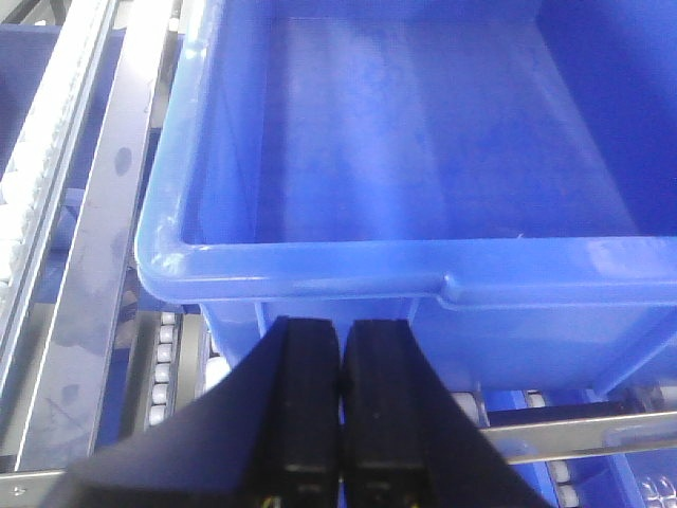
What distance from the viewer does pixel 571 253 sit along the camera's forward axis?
0.20 meters

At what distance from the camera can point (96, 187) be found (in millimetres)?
411

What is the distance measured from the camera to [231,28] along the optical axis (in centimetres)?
32.5

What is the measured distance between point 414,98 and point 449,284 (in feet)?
1.22

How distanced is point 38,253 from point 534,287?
393 mm

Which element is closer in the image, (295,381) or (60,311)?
(295,381)

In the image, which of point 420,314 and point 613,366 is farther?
point 613,366

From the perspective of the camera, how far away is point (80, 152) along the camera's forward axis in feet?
1.70

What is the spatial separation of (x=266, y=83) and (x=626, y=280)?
413 millimetres

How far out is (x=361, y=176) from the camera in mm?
460

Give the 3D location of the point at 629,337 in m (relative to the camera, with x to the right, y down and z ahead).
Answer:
(0.152, 0.054, 0.267)

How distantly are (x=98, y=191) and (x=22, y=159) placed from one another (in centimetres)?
11.8

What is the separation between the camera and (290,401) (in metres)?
0.09

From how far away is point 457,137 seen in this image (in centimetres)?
49.6

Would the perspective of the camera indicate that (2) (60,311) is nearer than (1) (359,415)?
No

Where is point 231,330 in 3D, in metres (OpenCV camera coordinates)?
(-0.047, 0.048, 0.251)

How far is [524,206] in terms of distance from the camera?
44.3 cm

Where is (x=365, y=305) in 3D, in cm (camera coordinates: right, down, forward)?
(1.6, 3.2, 22.7)

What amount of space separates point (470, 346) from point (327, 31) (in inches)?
17.42

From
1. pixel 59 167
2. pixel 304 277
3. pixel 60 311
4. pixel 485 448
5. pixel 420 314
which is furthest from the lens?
pixel 59 167

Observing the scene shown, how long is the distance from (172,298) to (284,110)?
1.137 ft

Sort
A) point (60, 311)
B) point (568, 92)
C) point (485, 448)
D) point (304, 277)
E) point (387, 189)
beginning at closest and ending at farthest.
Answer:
point (485, 448), point (304, 277), point (60, 311), point (387, 189), point (568, 92)

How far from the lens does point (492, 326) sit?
250mm
